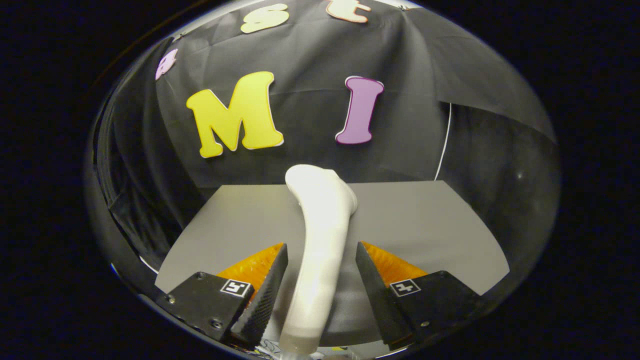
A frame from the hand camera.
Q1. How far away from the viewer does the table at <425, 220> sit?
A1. The picture puts the table at <425, 220> at a depth of 20 cm.

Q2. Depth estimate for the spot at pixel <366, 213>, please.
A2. From the lens, the spot at pixel <366, 213> is about 23 cm away.

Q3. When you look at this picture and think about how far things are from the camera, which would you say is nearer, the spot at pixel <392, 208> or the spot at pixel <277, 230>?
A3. From the camera's viewpoint, the closer of the spot at pixel <392, 208> and the spot at pixel <277, 230> is the spot at pixel <277, 230>.

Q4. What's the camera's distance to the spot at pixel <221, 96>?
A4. In this image, the depth of the spot at pixel <221, 96> is roughly 40 cm.

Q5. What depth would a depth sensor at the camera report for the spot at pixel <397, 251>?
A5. The camera depth at the spot at pixel <397, 251> is 16 cm.

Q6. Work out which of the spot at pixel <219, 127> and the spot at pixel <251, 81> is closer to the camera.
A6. Comparing the spot at pixel <219, 127> and the spot at pixel <251, 81>, the smaller distance from the camera belongs to the spot at pixel <251, 81>.

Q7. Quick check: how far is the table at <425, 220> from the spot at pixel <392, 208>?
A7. Between the table at <425, 220> and the spot at pixel <392, 208>, the distance is 6 cm.

